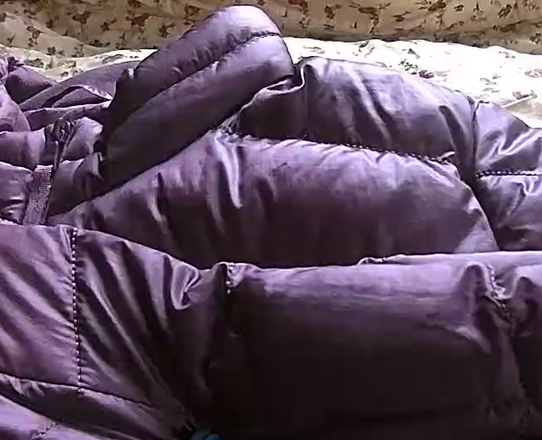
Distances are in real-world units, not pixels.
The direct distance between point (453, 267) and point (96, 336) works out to 8.2 centimetres.
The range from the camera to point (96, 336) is 11.5 centimetres.
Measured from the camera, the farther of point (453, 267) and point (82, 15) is point (82, 15).
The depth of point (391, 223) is 13.1 centimetres.
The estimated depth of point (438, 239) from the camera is 12.9 centimetres.
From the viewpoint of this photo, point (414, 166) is 14.2 centimetres away.
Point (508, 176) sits 14.3 centimetres from the camera.
